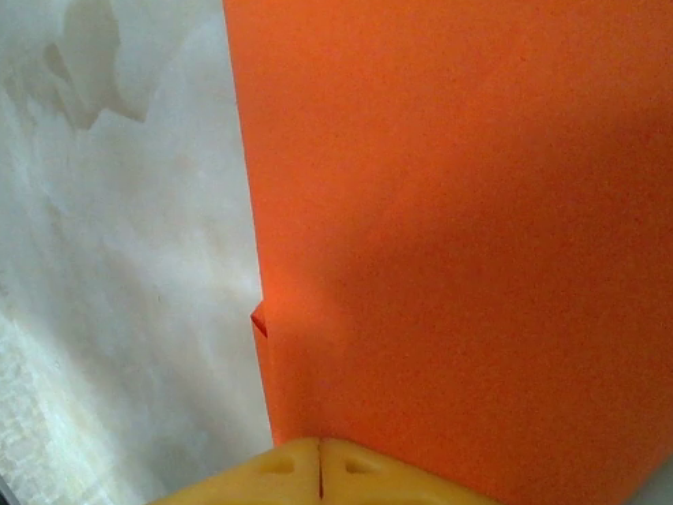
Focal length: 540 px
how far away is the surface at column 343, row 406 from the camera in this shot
85 mm
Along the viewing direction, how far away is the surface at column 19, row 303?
211 mm
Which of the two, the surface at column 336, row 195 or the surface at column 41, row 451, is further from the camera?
the surface at column 41, row 451
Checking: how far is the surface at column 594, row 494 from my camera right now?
61 mm
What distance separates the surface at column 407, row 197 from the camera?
68 mm
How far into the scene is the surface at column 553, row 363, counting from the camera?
61 mm
